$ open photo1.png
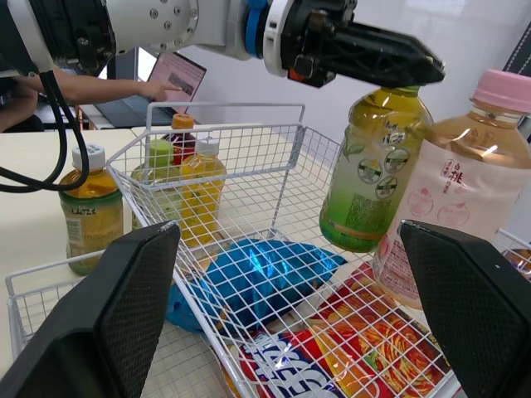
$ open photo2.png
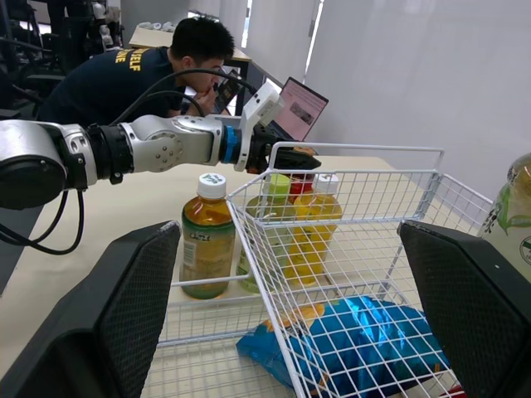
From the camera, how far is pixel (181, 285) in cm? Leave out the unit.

31.8

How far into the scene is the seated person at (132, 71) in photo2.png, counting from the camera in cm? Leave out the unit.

99.8

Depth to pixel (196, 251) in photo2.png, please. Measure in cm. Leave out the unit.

37.0

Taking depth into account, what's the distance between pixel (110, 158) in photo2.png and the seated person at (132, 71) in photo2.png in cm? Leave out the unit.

79.8

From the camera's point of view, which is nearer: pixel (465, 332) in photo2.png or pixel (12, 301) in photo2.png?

pixel (465, 332) in photo2.png

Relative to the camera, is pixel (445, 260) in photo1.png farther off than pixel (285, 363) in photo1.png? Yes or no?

no

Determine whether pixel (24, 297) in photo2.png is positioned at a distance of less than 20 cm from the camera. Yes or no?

no

